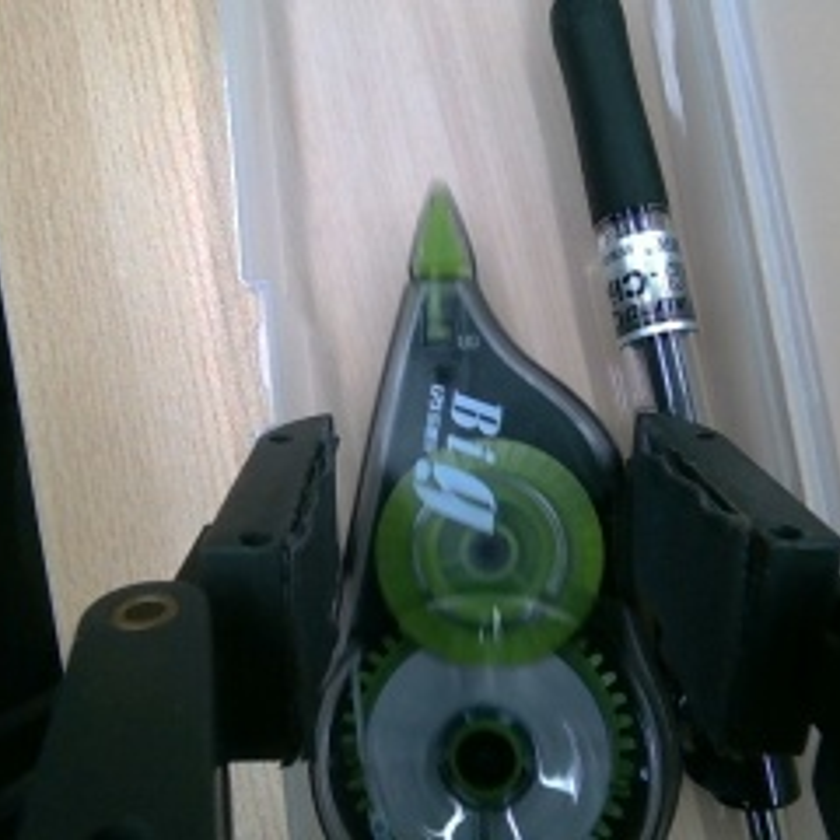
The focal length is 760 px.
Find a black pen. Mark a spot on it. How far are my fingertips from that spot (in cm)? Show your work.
Where the fingertips would meet: at (479, 464), depth ≈ 11.2 cm
Black pen: at (635, 232), depth ≈ 11.4 cm
Forward = object depth − fingertip depth = 11.4 − 11.2 = 0.2 cm
Right of the fingertips ≈ 2.4 cm
Down from the fingertips ≈ -3.4 cm
Straight-line distance = √(forward² + right² + down²) = √(0.2² + 2.4² + (-3.4)²) = 4.2 cm
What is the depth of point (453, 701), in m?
0.09
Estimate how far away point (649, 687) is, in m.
0.09
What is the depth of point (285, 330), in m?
0.13
